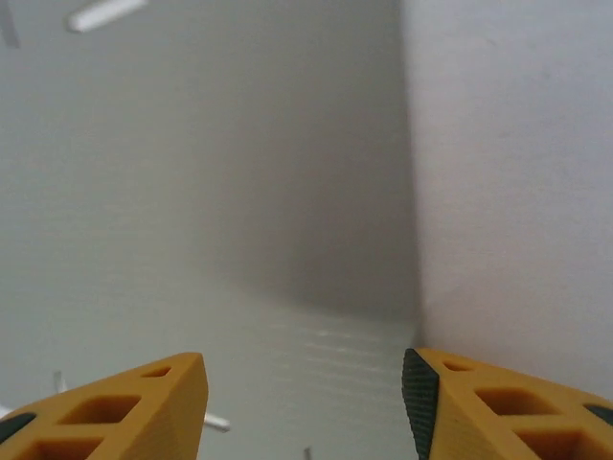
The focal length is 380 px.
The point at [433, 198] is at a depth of 84 millimeters.
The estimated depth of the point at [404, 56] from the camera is 79 millimeters.
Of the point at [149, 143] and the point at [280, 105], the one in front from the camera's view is the point at [280, 105].
